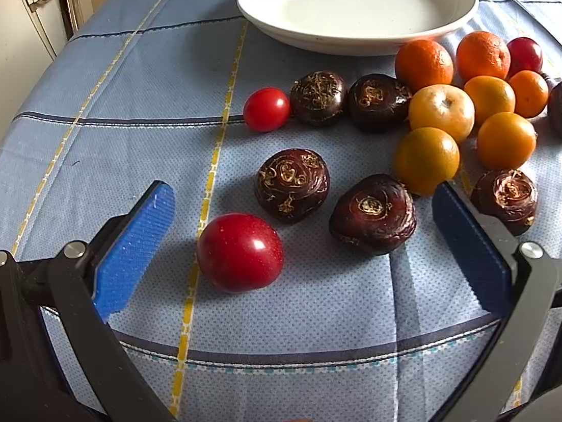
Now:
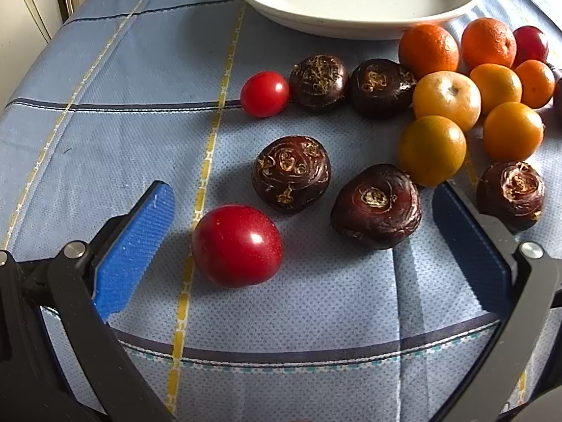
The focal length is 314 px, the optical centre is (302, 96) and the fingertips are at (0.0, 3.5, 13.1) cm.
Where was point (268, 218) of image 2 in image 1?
[269, 226]
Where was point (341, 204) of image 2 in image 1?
[339, 213]
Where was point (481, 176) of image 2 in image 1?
[475, 184]
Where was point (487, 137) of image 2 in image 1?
[481, 146]
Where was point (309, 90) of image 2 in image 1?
[308, 105]
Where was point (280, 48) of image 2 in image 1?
[281, 65]
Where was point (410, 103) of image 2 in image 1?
[406, 116]
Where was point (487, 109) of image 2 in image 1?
[481, 120]
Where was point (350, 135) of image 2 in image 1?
[348, 148]
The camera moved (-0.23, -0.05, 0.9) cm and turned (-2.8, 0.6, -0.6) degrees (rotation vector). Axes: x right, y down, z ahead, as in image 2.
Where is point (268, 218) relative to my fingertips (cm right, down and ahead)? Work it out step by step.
In image 1: (269, 226)
Lens distortion: too large to triangulate
Depth: about 13.0 cm
Right of the camera: about -1.5 cm
Down from the camera: about 5.4 cm
From the fingertips = (right, down, depth) - fingertips = (-1.5, 5.4, 13.0) - (0.0, 3.5, 13.1) = (-1.5, 1.9, -0.1) cm
Between the fingers? no
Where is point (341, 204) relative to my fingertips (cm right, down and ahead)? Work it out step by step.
In image 1: (339, 213)
Lens distortion: small
Corrected for the turn = (339, 213) rotated by (2.8, -0.6, 0.6) degrees = (334, 196)
Shift in y = 196 - 204 = -8 px, too small to triangulate
Depth: about 13.7 cm
Right of the camera: about 1.8 cm
Down from the camera: about 5.0 cm
From the fingertips = (right, down, depth) - fingertips = (1.8, 5.0, 13.7) - (0.0, 3.5, 13.1) = (1.8, 1.5, 0.6) cm
Between the fingers? maybe
